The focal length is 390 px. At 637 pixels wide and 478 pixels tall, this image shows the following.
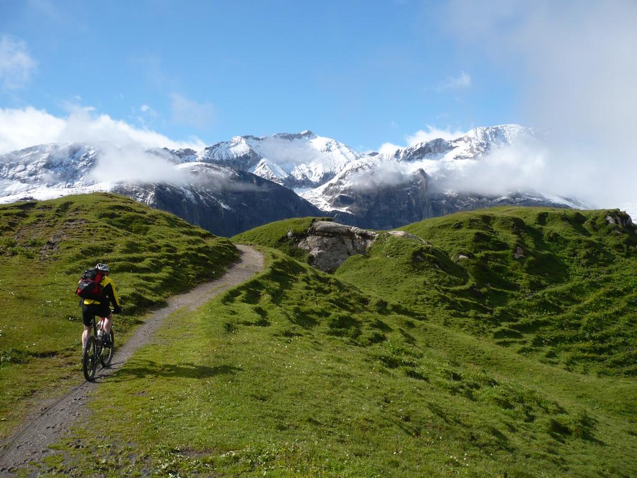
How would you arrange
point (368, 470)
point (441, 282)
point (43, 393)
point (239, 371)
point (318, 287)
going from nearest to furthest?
point (368, 470) < point (43, 393) < point (239, 371) < point (318, 287) < point (441, 282)

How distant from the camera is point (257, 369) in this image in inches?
869

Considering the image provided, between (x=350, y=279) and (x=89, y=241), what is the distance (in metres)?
39.7

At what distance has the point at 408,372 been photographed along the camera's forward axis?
28.9 meters

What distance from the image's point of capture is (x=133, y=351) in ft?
76.8

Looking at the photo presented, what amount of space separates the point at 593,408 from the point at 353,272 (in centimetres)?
4095

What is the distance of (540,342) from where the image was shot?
53281 millimetres

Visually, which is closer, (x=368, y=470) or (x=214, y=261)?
(x=368, y=470)

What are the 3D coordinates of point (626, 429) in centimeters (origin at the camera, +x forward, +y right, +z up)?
(3036, 2377, -1469)

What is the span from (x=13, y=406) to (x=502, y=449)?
2249 centimetres

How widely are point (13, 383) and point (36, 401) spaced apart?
2.27 m

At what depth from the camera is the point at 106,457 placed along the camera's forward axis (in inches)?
477

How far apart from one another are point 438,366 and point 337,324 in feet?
36.9

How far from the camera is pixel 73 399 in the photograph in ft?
53.4

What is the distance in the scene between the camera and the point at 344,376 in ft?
79.7

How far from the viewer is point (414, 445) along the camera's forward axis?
58.0 feet

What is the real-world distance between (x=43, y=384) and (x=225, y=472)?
11296mm

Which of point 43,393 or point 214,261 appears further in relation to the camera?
point 214,261

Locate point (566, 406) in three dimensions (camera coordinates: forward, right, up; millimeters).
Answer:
(29938, 18891, -12776)

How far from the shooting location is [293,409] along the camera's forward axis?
18.1m

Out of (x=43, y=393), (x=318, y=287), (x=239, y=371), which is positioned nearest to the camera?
(x=43, y=393)

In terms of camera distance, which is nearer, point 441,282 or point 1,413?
point 1,413

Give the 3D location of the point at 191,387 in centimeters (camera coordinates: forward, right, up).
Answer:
(1794, -578, -677)
